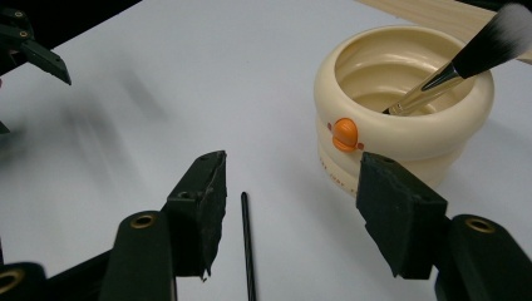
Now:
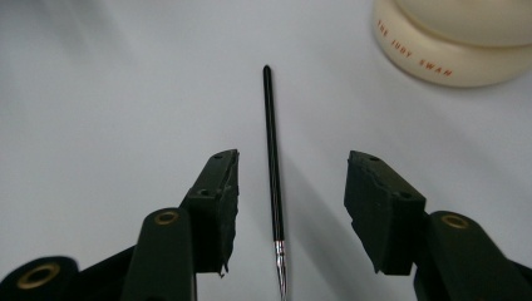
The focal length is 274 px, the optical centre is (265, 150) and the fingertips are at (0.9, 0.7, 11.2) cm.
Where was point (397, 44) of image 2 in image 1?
[333, 176]
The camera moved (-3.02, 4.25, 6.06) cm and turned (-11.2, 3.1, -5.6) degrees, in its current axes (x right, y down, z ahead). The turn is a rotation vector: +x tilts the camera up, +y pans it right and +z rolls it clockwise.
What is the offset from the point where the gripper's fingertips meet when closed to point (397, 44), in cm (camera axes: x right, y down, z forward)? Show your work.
Match in image 1: (333, 176)
Lens distortion: small
With the camera's turn undone = (333, 176) rotated by (11.2, -3.1, 5.6) degrees = (317, 128)
Shift in y = 128 − 44 = 84 px
Pixels from centre = 128 − 150 = -22 px
Depth = (focal length × move down − pixels from centre × move ahead) ÷ shift = (274 × 4.25 − (-22) × 6.06) ÷ 84 = (1164.5 − (-133.32)) ÷ 84 = 1297.82 ÷ 84 = 15.5 cm
Right of the camera = (x − centre x) × depth ÷ focal length = (397 − 265) × 15.5 ÷ 274 = 7.5 cm
Down from the camera = (y − centre y) × depth ÷ focal length = (44 − 150) × 15.5 ÷ 274 = -6.0 cm
From the fingertips = (right, down, depth) − fingertips = (7.5, -6.0, 15.5) − (0.9, 0.7, 11.2) = (6.6, -6.7, 4.3) cm
If I closed now, would that point be between the fingertips? no
